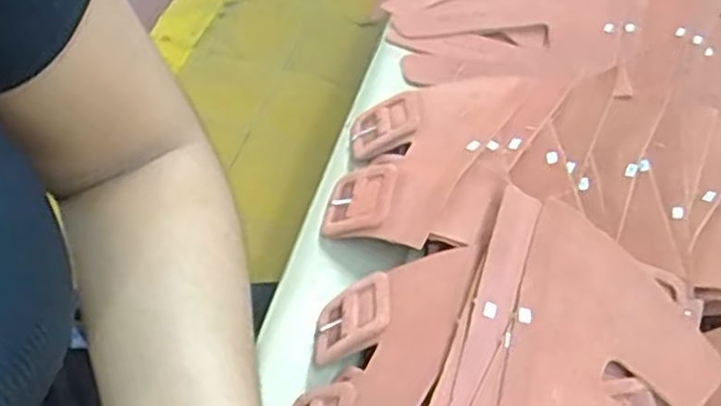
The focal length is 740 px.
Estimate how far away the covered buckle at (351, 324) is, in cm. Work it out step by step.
Edge pixels: (386, 273), (316, 365)
Actual size ≈ 6.5 cm
Size in the image = √((386 - 316)² + (365 - 273)²) = 116 px
Depth = focal length · actual size / size in the image = 740 · 6.5 / 116 = 41.5 cm
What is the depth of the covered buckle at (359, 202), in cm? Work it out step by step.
Edge pixels: (323, 234), (397, 169)
Actual size ≈ 6.2 cm
Size in the image = √((397 - 323)² + (234 - 169)²) = 98 px
Depth = focal length · actual size / size in the image = 740 · 6.2 / 98 = 46.8 cm
